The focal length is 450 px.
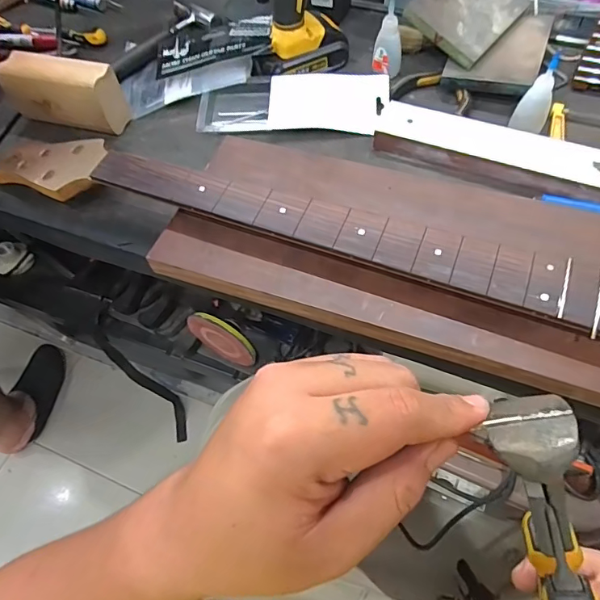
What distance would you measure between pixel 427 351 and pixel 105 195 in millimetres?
370

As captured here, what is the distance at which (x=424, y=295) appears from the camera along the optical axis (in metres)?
0.373

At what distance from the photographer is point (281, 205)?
0.403 meters

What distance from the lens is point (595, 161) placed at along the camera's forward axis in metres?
0.433

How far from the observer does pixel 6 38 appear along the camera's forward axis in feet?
2.043

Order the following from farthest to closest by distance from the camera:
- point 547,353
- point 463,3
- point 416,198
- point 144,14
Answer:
point 144,14 → point 463,3 → point 416,198 → point 547,353

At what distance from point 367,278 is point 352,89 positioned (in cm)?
27.2

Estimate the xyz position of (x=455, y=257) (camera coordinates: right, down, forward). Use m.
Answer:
(0.124, -0.034, 0.361)

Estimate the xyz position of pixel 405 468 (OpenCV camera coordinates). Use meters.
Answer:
(0.041, 0.065, 0.172)

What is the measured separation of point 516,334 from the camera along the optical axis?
1.154 feet

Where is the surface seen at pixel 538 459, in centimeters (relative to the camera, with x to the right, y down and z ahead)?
(8.7, 5.8, 16.2)

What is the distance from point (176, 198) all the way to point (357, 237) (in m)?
0.167

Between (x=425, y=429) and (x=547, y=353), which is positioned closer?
(x=425, y=429)

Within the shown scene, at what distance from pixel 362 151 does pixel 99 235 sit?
29.1 centimetres

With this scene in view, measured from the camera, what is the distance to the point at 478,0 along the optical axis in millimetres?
517

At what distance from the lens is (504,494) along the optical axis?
2.094ft

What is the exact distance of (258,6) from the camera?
0.631 m

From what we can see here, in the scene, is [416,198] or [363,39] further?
[363,39]

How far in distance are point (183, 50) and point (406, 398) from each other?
556 mm

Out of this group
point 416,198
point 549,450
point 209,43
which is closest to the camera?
point 549,450

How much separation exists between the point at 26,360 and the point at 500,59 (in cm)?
132.4

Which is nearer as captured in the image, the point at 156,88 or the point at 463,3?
the point at 463,3

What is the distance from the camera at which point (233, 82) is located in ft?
1.751
